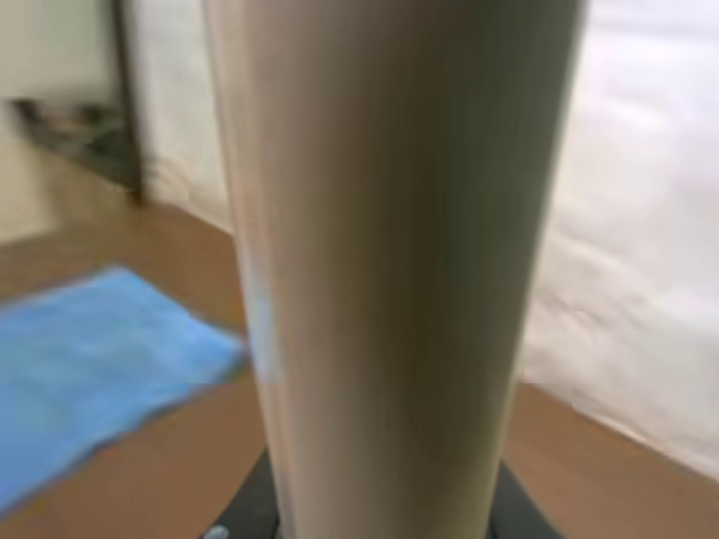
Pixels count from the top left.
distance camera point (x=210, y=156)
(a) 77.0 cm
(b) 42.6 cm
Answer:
(a) 77.0 cm
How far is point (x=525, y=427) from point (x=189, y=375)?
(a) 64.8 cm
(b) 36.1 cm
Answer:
(b) 36.1 cm
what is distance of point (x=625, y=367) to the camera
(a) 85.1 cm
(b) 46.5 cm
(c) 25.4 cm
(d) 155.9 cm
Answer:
(b) 46.5 cm
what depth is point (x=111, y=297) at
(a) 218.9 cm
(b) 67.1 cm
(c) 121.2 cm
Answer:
(b) 67.1 cm
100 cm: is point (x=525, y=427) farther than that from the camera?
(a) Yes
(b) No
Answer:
(b) No
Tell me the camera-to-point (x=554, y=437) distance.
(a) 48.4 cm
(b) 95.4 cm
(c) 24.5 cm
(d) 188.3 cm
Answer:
(a) 48.4 cm
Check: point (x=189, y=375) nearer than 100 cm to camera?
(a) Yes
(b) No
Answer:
(a) Yes
